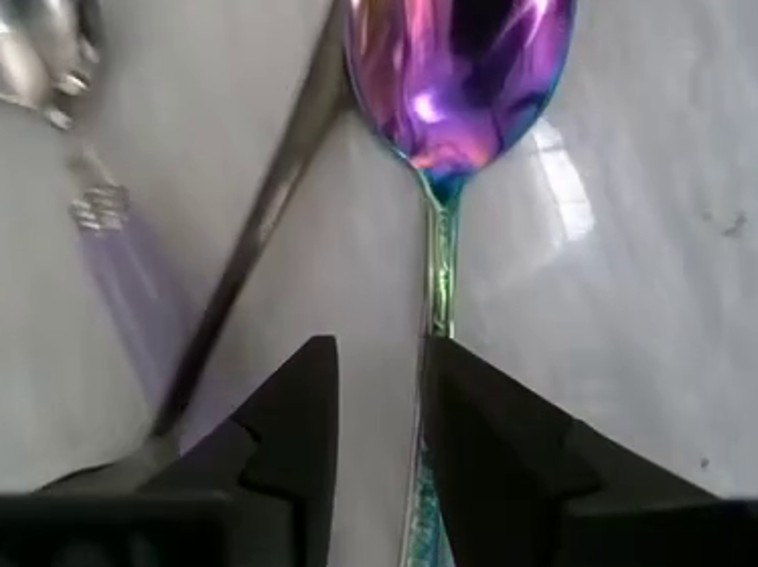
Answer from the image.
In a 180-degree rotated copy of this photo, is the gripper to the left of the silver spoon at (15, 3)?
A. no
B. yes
B
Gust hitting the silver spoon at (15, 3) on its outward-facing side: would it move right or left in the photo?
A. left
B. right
B
